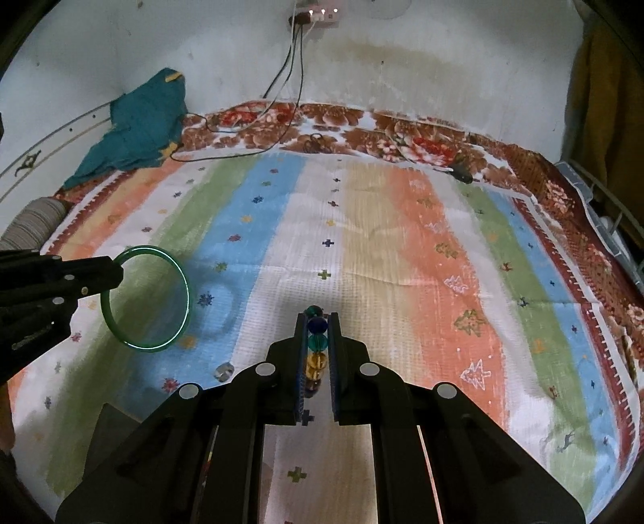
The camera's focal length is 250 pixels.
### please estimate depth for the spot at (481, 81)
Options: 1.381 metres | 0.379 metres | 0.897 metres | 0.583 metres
0.583 metres

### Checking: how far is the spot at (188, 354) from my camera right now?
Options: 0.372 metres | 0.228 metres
0.228 metres

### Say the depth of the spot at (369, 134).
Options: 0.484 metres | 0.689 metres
0.689 metres

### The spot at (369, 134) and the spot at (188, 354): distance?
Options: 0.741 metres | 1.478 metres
0.741 metres

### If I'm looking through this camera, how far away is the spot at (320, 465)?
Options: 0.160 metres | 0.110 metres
0.160 metres

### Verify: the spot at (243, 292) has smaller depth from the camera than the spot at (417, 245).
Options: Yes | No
Yes

